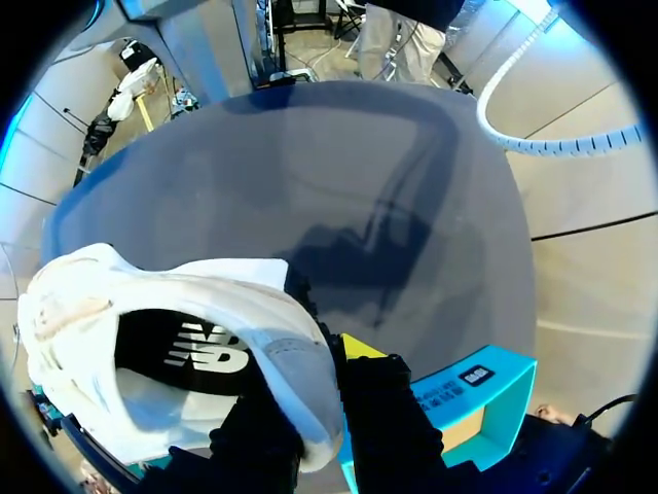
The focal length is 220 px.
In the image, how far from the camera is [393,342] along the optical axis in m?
0.335

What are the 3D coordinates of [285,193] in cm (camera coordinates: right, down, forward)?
(-6.8, -9.5, 34.2)

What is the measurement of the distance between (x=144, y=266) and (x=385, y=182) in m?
0.477

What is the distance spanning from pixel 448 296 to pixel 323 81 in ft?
1.687

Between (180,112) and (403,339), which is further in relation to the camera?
(180,112)

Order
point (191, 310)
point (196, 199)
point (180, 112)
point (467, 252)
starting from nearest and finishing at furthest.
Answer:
point (191, 310) → point (196, 199) → point (467, 252) → point (180, 112)

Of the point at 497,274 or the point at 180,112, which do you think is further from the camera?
the point at 180,112

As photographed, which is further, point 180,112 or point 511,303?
point 180,112

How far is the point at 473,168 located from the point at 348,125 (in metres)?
0.298

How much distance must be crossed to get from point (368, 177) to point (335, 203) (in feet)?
0.252

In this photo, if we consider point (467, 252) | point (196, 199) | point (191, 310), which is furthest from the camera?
point (467, 252)

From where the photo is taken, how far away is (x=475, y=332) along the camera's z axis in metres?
0.351

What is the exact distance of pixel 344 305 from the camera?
0.334 metres

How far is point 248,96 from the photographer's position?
0.354 metres

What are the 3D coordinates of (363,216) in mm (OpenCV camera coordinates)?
(59, -58, 350)

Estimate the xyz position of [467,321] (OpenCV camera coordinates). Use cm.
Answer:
(27.8, 13.8, 35.1)

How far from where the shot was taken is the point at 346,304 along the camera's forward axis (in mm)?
335

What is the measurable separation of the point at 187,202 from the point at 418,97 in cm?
55.4

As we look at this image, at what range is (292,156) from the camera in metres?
0.349

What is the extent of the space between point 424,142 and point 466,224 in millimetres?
189

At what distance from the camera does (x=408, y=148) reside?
37.1 centimetres

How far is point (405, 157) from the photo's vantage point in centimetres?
36.9

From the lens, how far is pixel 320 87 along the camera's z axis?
36.9 centimetres
